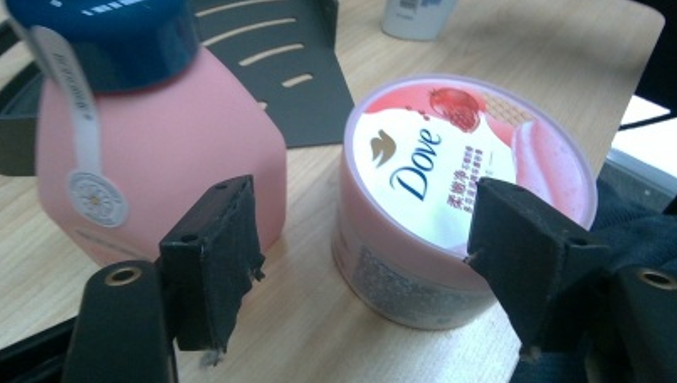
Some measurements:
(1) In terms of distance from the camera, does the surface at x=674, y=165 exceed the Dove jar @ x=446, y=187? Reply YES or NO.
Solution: YES.
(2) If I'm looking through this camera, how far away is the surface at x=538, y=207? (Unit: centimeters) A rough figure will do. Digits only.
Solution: 8
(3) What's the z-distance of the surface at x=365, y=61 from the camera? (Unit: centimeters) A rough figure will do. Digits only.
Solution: 29
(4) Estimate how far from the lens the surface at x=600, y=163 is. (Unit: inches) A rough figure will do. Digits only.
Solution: 10
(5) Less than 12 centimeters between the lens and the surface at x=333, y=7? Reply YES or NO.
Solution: NO.
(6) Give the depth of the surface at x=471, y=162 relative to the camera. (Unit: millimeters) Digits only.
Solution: 139
